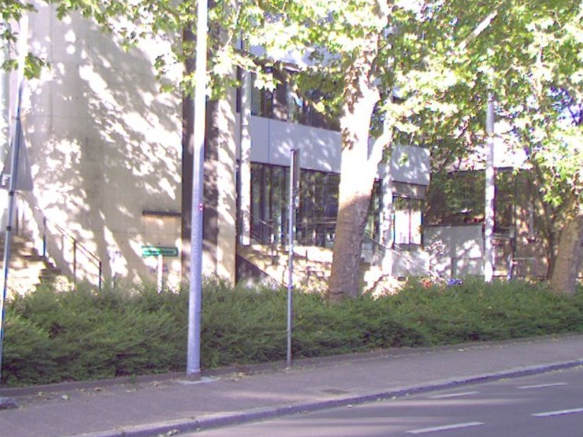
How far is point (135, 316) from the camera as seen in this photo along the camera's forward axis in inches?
419

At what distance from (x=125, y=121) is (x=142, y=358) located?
10.7 meters

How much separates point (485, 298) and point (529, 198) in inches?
1386

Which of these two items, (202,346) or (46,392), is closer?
(46,392)

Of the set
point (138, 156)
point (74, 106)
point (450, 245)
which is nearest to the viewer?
point (74, 106)

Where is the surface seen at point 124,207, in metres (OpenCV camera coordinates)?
(-4.25, -0.29, 19.52)

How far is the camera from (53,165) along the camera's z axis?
1852 centimetres

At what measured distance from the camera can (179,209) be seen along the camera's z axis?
20882mm

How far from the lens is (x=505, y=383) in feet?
38.9

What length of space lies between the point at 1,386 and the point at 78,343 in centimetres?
165

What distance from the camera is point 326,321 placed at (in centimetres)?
1341

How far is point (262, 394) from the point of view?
9.48 m

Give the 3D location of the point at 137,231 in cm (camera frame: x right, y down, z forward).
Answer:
(-397, 32, 1982)

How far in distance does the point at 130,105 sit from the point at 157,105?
0.90m

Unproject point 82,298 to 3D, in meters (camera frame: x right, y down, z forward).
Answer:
(-2.98, 1.08, 10.82)

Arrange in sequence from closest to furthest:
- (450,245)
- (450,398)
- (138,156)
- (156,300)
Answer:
(450,398) < (156,300) < (138,156) < (450,245)

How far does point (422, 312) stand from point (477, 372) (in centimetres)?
349

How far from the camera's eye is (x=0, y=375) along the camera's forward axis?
8658 millimetres

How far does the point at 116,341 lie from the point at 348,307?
5172 mm

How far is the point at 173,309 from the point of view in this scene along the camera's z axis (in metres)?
11.5

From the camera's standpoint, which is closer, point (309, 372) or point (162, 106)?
point (309, 372)

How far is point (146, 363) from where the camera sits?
10.2 metres

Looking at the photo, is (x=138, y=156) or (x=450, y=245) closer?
(x=138, y=156)
